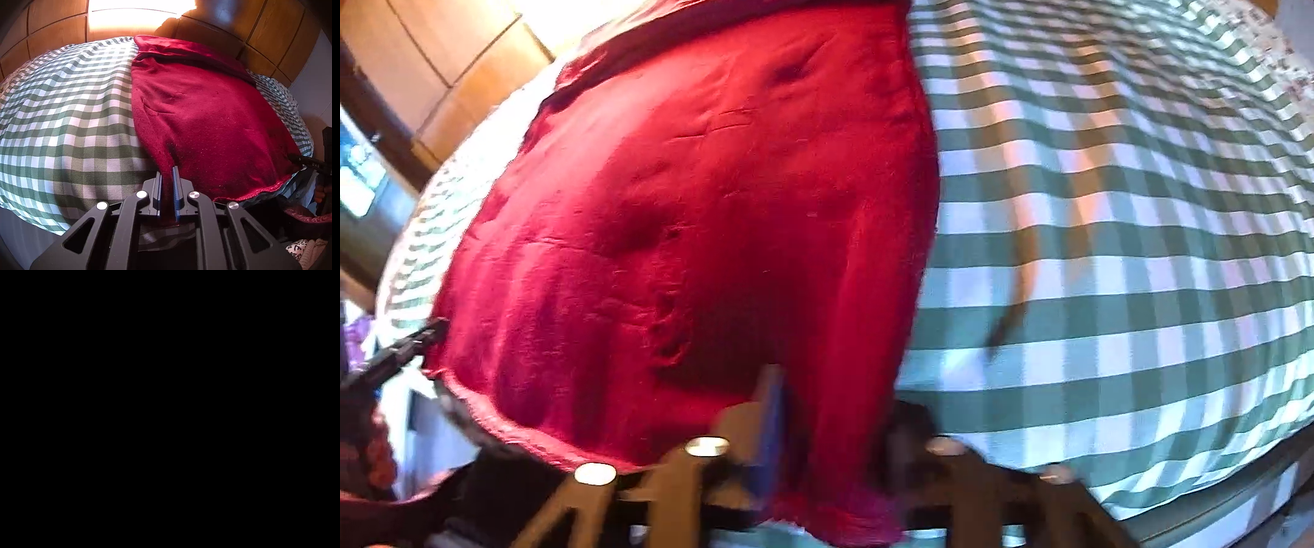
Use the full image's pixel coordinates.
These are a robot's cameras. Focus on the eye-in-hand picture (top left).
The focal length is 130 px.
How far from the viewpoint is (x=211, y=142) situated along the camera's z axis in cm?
15.0

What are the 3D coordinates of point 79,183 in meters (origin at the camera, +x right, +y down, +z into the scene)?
(-0.089, 0.046, 0.104)

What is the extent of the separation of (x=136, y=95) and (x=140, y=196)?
142 millimetres

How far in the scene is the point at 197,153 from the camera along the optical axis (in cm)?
13.9

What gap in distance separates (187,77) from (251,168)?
0.207 m

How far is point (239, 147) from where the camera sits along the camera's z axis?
0.155 metres

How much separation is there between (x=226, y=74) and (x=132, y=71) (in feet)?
0.868

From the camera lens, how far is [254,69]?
58.3 centimetres

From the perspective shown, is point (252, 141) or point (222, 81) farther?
point (222, 81)

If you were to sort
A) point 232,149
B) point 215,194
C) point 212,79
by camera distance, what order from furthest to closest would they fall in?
1. point 212,79
2. point 232,149
3. point 215,194

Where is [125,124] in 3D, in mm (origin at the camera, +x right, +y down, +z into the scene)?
(-49, -18, 153)

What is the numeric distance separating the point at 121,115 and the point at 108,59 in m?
0.214

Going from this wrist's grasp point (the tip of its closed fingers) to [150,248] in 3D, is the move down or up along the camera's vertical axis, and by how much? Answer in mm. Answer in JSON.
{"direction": "down", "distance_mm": 83}

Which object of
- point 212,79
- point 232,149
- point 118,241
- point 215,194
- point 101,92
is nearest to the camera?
point 118,241

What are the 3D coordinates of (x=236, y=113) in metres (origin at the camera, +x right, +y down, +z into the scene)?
(0.124, -0.043, 0.193)

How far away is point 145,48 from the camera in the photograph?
26.7 cm

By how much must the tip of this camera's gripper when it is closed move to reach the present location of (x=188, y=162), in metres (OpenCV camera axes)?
(0.026, -0.009, 0.004)

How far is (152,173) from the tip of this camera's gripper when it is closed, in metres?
0.014

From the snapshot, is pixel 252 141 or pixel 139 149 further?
pixel 252 141

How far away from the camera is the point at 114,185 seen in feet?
0.374

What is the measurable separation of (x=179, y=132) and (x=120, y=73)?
0.172 m

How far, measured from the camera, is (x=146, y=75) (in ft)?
0.721

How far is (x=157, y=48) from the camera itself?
0.274 meters

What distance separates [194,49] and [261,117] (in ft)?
0.872

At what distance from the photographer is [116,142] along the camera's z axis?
13.7 cm

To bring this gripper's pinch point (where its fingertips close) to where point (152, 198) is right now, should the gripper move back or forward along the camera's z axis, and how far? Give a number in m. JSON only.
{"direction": "back", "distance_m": 0.053}
